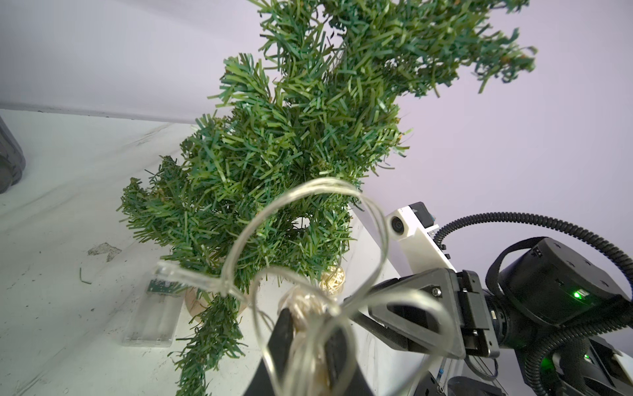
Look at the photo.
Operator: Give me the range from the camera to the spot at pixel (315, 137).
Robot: 6.2 inches.
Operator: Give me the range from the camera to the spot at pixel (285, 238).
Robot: 6.9 inches.
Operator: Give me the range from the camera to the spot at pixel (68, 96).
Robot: 15.9 inches.
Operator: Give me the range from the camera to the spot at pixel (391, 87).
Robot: 5.2 inches.
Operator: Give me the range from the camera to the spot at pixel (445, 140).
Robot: 22.7 inches.
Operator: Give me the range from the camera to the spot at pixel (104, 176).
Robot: 14.4 inches.
